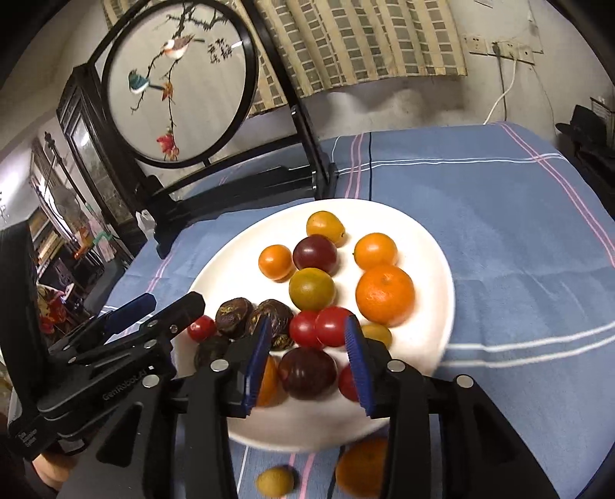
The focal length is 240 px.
Q: What is the depth value of pixel (403, 347)?
[A] 78 mm
[B] 152 mm
[C] 21 mm
[D] 40 mm
A: [B] 152 mm
Q: Please tell me the depth of pixel (267, 381) as seen from the camera.
[A] 298 mm
[B] 140 mm
A: [B] 140 mm
Q: Is it the case that pixel (353, 100) lies farther from the camera than pixel (458, 142)?
[A] No
[B] Yes
A: [B] Yes
